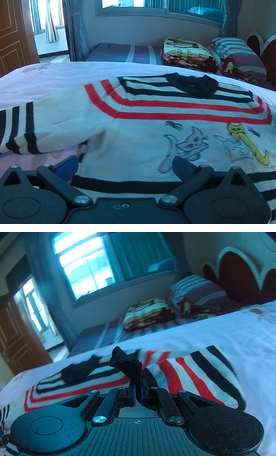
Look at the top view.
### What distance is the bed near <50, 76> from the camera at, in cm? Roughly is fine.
38 cm.

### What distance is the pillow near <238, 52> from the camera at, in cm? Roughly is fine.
106 cm.

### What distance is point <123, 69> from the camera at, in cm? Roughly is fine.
41 cm.

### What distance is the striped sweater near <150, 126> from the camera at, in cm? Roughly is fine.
23 cm.

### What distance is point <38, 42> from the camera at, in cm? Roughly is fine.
261 cm.

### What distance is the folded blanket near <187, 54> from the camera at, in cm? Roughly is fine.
109 cm.

